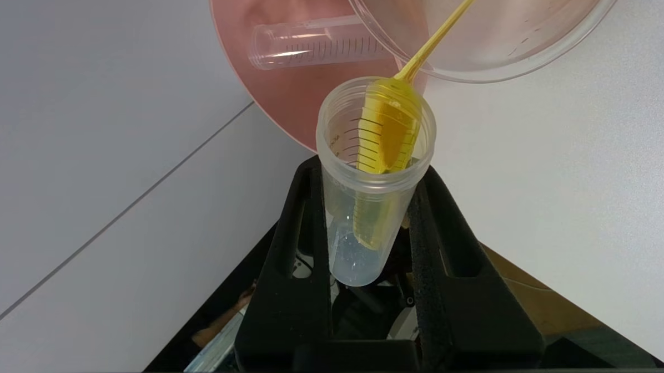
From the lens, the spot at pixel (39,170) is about 0.266 metres away.
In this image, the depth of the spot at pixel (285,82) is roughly 0.282 metres.
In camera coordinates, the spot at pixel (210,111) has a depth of 0.389 metres.
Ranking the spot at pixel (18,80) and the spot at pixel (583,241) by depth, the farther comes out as the spot at pixel (583,241).
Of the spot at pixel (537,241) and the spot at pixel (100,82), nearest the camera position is the spot at pixel (100,82).
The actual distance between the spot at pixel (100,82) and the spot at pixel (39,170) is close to 0.080 metres.
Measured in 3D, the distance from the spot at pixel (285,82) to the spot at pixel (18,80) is 0.170 metres.
